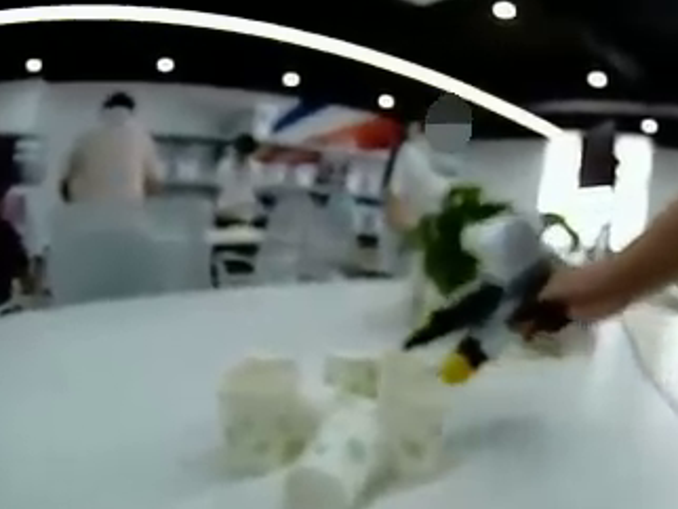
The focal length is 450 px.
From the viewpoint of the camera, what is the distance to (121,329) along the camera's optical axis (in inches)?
31.42

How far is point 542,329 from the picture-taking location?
0.427 meters

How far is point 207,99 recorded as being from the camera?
16.375ft

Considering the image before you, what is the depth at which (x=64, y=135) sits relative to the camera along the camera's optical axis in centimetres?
423.2

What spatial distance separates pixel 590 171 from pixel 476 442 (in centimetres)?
213.7

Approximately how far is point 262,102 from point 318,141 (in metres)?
0.898

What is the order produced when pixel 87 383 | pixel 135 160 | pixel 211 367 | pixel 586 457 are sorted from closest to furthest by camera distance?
pixel 586 457 → pixel 87 383 → pixel 211 367 → pixel 135 160

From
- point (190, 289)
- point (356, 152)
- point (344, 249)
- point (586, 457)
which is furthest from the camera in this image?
point (356, 152)

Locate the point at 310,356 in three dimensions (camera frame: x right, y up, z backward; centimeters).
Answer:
(-4.6, -16.0, -69.8)

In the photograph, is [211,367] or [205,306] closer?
[211,367]

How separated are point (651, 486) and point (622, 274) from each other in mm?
228

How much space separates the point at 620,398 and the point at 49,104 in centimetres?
550.7

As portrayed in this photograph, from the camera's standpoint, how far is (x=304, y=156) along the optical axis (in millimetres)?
5561

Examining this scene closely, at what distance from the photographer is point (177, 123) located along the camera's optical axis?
4.845 metres

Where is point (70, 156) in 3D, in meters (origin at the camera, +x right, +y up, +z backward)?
(-1.525, 0.648, -2.208)

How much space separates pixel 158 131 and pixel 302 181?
1.866 metres

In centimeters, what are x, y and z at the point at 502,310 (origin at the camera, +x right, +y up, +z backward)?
(16.0, -5.1, -42.0)

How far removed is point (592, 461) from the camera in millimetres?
390

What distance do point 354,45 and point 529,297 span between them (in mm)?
4266

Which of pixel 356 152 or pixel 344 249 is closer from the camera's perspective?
pixel 344 249

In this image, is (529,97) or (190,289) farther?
(529,97)

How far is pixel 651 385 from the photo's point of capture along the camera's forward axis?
0.640 m

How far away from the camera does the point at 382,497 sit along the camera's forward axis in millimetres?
336
